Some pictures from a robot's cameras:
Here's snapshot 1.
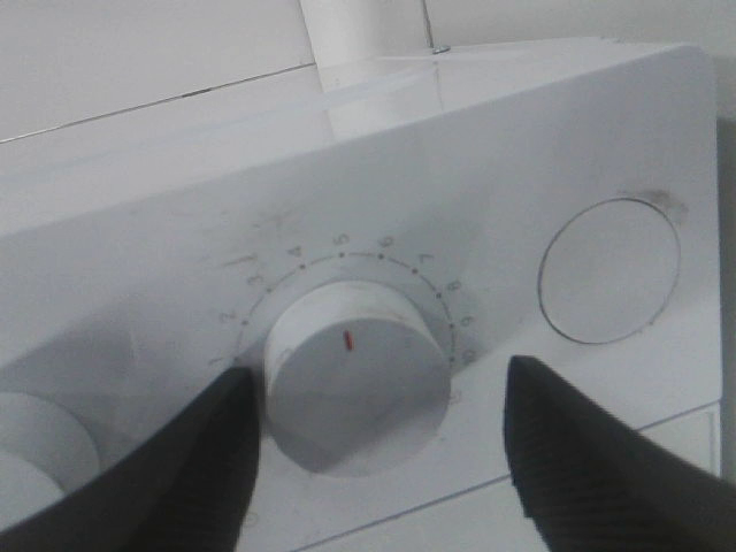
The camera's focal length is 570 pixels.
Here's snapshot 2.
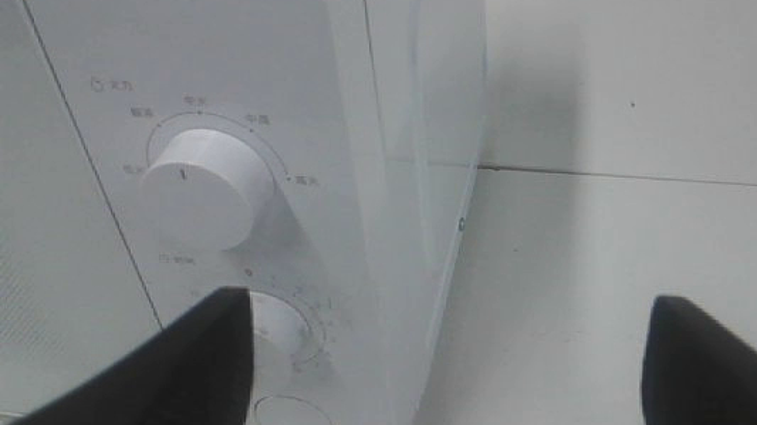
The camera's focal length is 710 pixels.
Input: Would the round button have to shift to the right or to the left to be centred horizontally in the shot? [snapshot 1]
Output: Left.
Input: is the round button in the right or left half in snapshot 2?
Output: Left.
